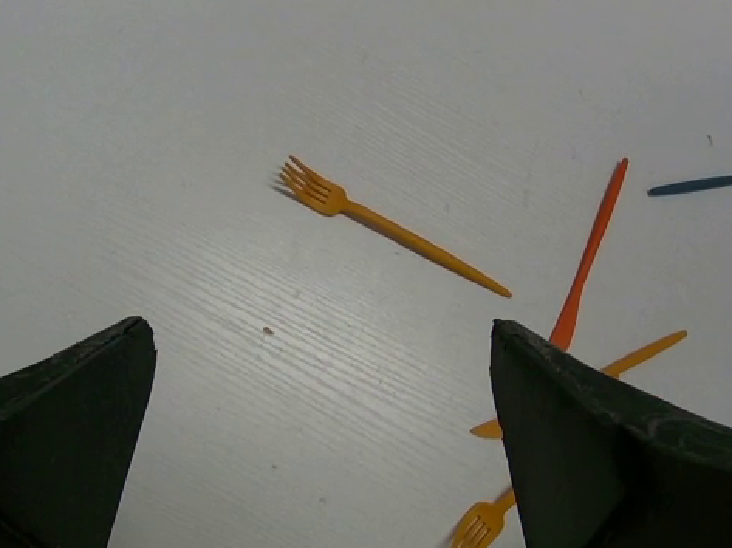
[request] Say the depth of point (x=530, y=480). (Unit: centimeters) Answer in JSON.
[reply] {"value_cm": 11.9}
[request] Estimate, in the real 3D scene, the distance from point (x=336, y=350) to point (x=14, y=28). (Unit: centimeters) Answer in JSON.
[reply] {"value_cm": 28.8}
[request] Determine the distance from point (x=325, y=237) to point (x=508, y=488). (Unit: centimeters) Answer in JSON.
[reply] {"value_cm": 19.7}
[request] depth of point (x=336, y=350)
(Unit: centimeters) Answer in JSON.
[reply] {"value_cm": 37.9}
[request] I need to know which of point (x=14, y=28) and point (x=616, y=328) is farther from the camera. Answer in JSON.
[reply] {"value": "point (x=616, y=328)"}
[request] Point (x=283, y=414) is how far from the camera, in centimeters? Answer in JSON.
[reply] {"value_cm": 36.0}
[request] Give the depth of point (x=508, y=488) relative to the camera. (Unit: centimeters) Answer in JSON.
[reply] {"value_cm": 38.9}
